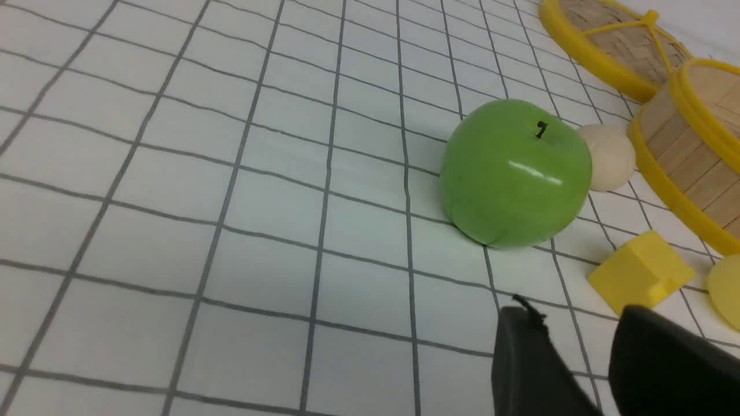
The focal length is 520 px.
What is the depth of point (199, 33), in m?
0.313
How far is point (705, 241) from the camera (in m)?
0.384
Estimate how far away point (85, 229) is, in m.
0.199
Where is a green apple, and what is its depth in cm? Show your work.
Location: (515, 175)
Opposite edges: (448, 144), (579, 210)
Apparent span = √((579 - 448)² + (210 - 144)²) = 147 px
Actual span ≈ 7.2 cm
Distance = focal length · actual span / apparent span = 520 · 7.2 / 147 = 25.5 cm
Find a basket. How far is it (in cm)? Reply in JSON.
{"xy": [684, 127], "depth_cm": 38.7}
